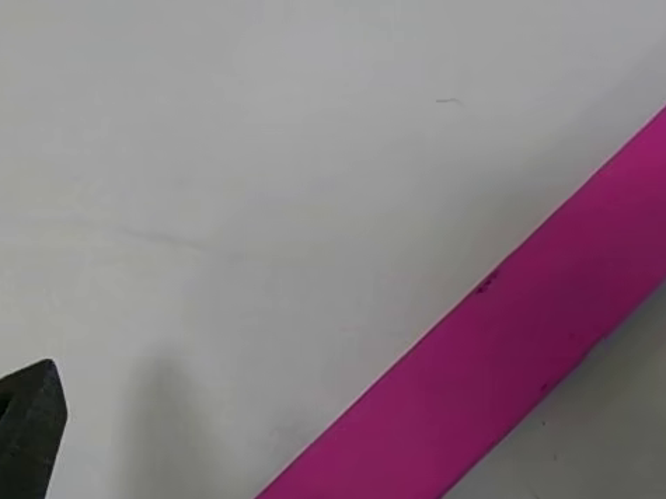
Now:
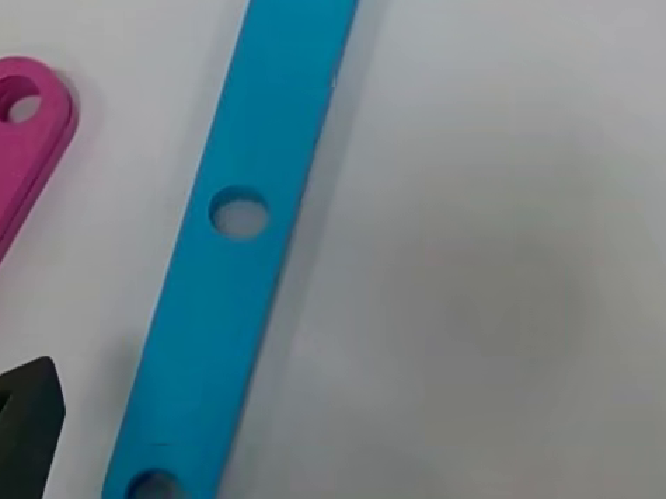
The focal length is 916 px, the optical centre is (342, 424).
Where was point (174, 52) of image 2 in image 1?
out of view
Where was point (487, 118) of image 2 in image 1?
out of view
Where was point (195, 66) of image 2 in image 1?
out of view
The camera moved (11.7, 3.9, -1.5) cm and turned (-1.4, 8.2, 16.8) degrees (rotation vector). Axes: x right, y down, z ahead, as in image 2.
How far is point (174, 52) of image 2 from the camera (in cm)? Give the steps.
In image 1: out of view, so can't triangulate
Estimated depth: about 17.0 cm
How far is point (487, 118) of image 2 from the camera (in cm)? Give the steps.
In image 1: out of view, so can't triangulate
Estimated depth: about 16.7 cm
